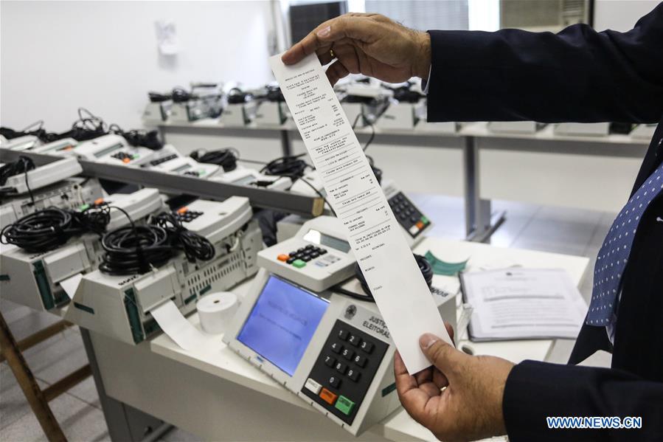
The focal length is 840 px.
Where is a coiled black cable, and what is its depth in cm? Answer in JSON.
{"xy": [150, 246], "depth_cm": 142.2}
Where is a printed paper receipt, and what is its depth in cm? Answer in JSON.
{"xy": [362, 207], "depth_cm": 102.6}
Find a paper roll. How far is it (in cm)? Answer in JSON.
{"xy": [217, 311], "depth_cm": 141.5}
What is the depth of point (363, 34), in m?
1.137
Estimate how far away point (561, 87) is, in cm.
114.6
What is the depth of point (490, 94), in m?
1.164
